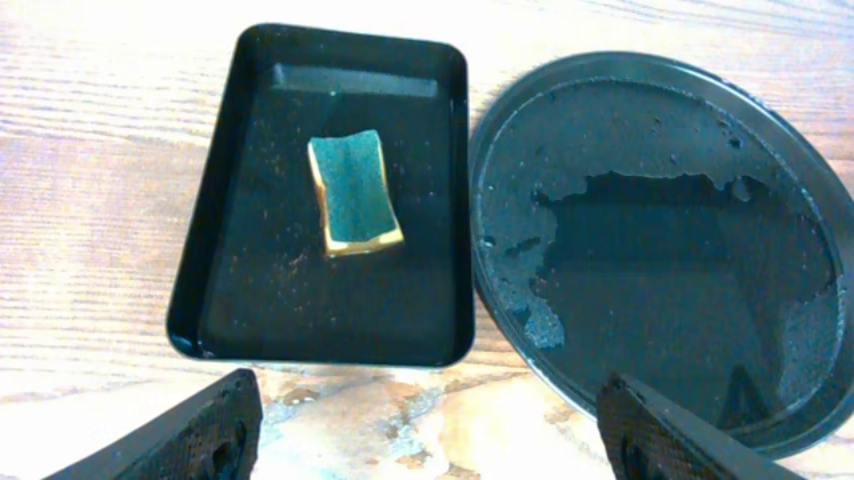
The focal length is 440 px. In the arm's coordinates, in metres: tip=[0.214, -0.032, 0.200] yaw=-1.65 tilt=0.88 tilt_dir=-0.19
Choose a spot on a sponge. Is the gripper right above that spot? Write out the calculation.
Sponge: pixel (355, 194)
Going straight down, the gripper lands at: (382, 419)
Offset right in the picture ≈ -0.030 m
Offset up in the picture ≈ 0.149 m
Picture right, in the arm's axes = (cos(yaw), sin(yaw)) = (cos(-1.65), sin(-1.65)) = (-0.079, -0.997)
Picture up, in the arm's axes = (-sin(yaw), cos(yaw)) = (0.997, -0.079)
Move = offset right × picture right + offset up × picture up = -0.030 × (-0.079, -0.997) + 0.149 × (0.997, -0.079) = (0.151, 0.018) m
New position = tip + move = (0.214, -0.032) + (0.151, 0.018) = (0.365, -0.014) m
Length of the move = √(0.151² + 0.018²) = 0.152 m
Lined up (within 0.02 m)? 0.152 ≥ 0.02, so no
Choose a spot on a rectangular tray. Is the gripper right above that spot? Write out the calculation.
Rectangular tray: pixel (247, 279)
Going straight down, the gripper lands at: (382, 419)
Offset right in the picture ≈ -0.100 m
Offset up in the picture ≈ 0.089 m
Picture right, in the arm's axes = (cos(yaw), sin(yaw)) = (cos(-1.65), sin(-1.65)) = (-0.079, -0.997)
Picture up, in the arm's axes = (-sin(yaw), cos(yaw)) = (0.997, -0.079)
Move = offset right × picture right + offset up × picture up = -0.100 × (-0.079, -0.997) + 0.089 × (0.997, -0.079) = (0.097, 0.093) m
New position = tip + move = (0.214, -0.032) + (0.097, 0.093) = (0.311, 0.061) m
Length of the move = √(0.097² + 0.093²) = 0.134 m
Lined up (within 0.02 m)? 0.134 ≥ 0.02, so no
